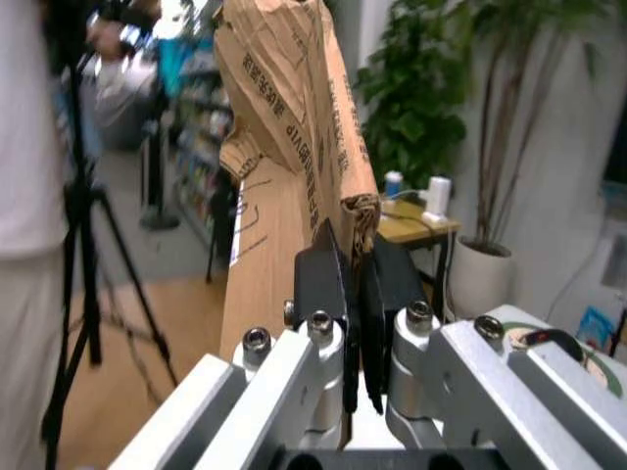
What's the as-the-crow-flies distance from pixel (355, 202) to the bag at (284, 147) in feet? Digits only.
0.3
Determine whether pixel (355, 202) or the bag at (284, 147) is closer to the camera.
pixel (355, 202)
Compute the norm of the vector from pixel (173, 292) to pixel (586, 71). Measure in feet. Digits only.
9.8
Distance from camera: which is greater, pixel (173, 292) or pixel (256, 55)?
pixel (173, 292)
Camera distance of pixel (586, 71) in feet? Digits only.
6.4
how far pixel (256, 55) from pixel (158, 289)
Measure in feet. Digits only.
8.3
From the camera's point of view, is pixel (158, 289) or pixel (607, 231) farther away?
pixel (158, 289)
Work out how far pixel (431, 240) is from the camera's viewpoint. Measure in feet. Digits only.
4.9
